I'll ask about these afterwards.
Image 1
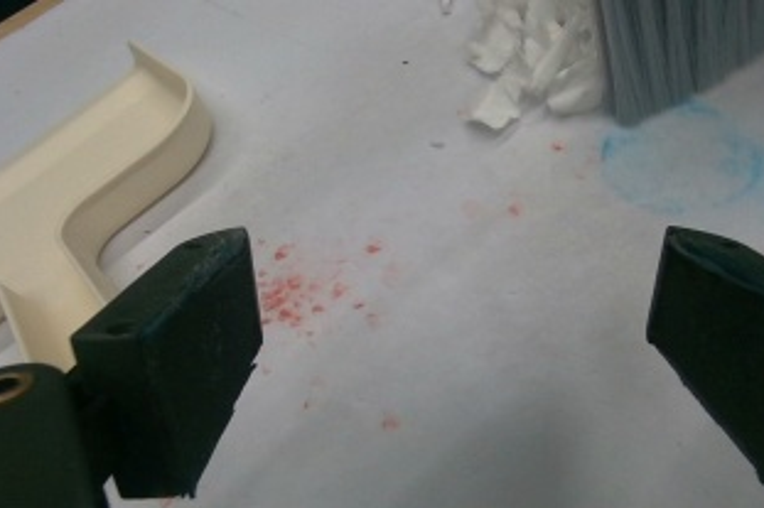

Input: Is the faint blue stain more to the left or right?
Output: right
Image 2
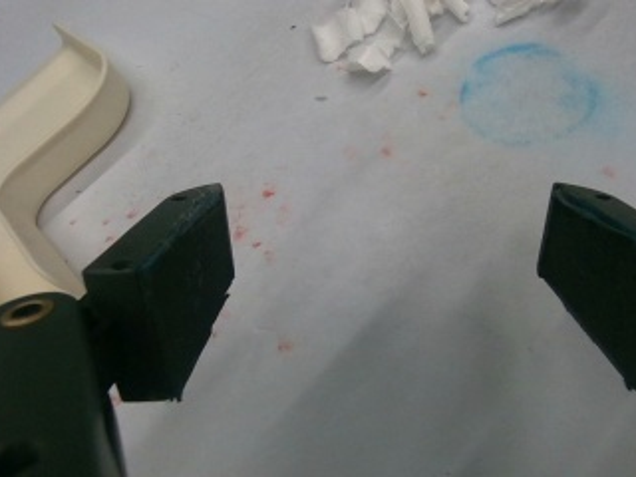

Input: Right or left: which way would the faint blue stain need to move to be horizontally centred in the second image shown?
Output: left
